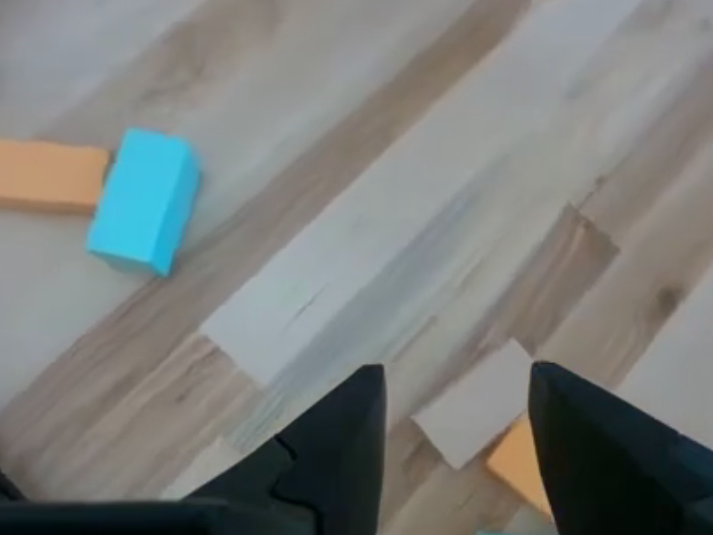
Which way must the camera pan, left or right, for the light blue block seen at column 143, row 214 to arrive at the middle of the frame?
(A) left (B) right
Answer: A
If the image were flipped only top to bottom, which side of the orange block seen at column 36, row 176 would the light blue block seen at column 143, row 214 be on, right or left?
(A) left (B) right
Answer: B
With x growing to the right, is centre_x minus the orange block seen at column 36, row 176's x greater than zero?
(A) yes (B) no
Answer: A
